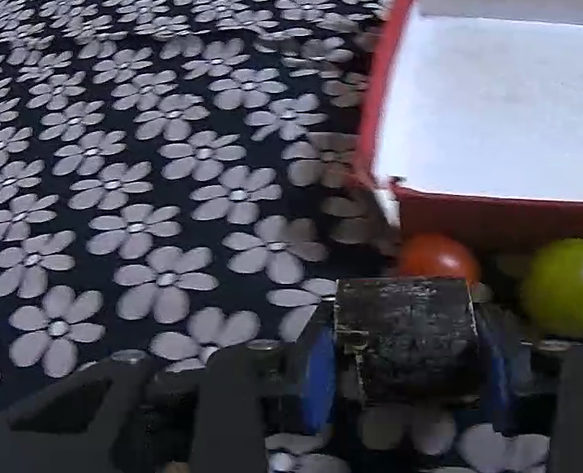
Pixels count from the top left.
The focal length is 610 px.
Is it the case that point (213, 230) lies farther from the camera than point (472, 218)? Answer yes or no. -> Yes.
Which is the more faraway one, point (487, 258) or point (186, 26)? -> Point (186, 26).
Pick the nearer of point (395, 37) and point (262, 70). -> Point (395, 37).
How far away from the viewer does point (580, 96) sit (centimeters)? -> 27.3 centimeters.
How much is the distance from point (580, 96) to point (186, 26) (centimeters)? -> 24.9 centimeters.
